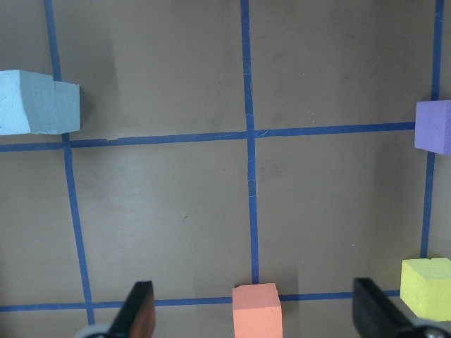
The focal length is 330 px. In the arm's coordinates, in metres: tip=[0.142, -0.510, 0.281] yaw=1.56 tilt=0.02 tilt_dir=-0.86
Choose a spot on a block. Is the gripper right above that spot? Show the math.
Block: pixel (256, 303)
Going straight down, the gripper lands at: (239, 185)
Gap right in the image ≈ 0.017 m
Gap up in the image ≈ -0.149 m
Image right, in the arm's axes = (cos(yaw), sin(yaw)) = (cos(1.56), sin(1.56)) = (0.011, 1.000)
Image up, in the arm's axes = (-sin(yaw), cos(yaw)) = (-1.000, 0.011)
Move = gap right × image right + gap up × image up = 0.017 × (0.011, 1.000) + (-0.149) × (-1.000, 0.011) = (0.149, 0.015) m
Target = tip + move = (0.142, -0.510) + (0.149, 0.015) = (0.291, -0.495) m
Length of the move = √(0.149² + 0.015²) = 0.150 m
Lined up (within 0.02 m)? 0.150 ≥ 0.02, so no
